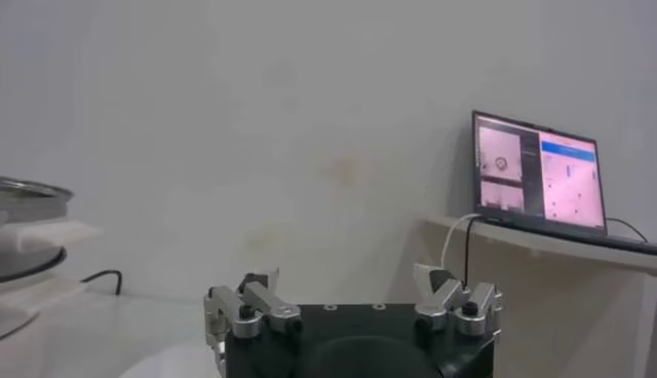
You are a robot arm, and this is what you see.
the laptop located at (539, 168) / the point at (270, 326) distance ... 34 inches
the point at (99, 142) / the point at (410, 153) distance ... 26 inches
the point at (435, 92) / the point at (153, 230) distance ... 28 inches
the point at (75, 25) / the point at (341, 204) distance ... 26 inches
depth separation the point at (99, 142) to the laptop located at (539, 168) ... 6 inches
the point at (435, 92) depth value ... 32 inches
